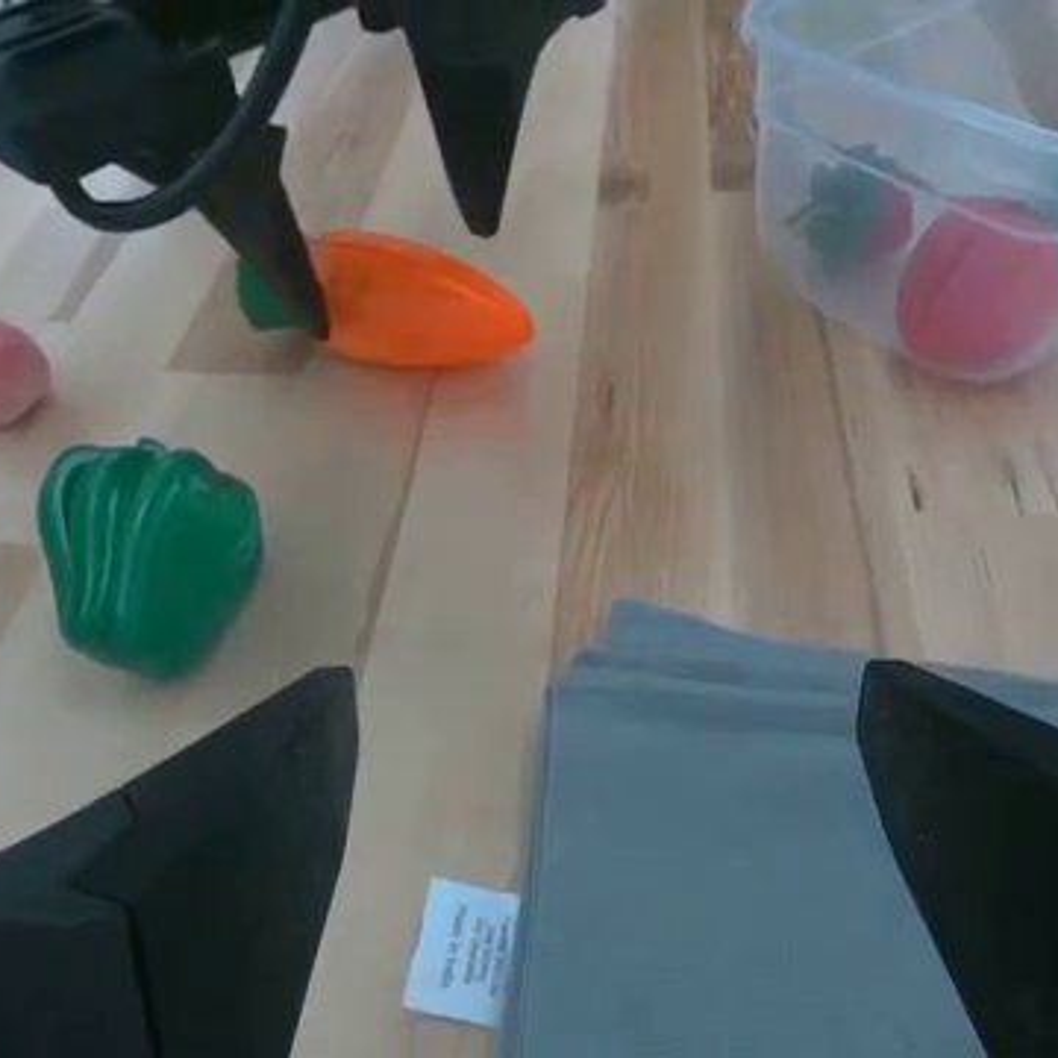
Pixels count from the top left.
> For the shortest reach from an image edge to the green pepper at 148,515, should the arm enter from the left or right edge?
Left
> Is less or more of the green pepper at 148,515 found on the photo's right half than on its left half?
Less
